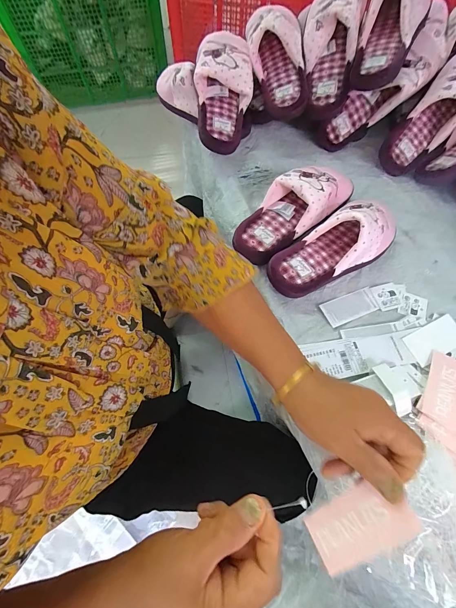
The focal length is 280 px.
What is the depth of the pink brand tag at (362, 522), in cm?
24.0
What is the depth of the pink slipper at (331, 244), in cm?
41.4
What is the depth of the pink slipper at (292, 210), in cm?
44.8
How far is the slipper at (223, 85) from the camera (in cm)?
48.6
